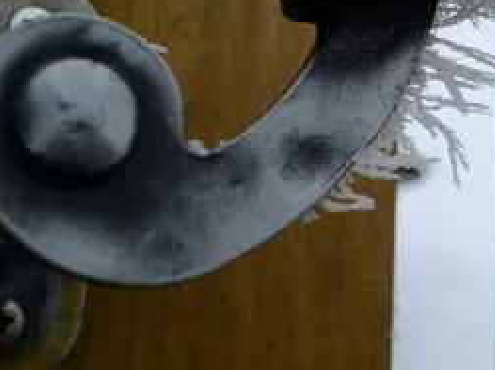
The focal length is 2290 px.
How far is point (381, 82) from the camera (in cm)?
33.9
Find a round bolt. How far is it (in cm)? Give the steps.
Pixel: (76, 117)
Opposite edges: (22, 92), (131, 141)
Apparent size = √((131 − 22)² + (141 − 92)²) = 120 px
True size ≈ 1.7 cm
Distance from the camera = focal length × true size / apparent size = 2290 × 1.7 / 120 = 32.4 cm
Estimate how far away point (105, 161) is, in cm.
31.8
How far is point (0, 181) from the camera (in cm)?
31.3
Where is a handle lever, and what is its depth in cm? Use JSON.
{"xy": [369, 14], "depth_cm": 33.8}
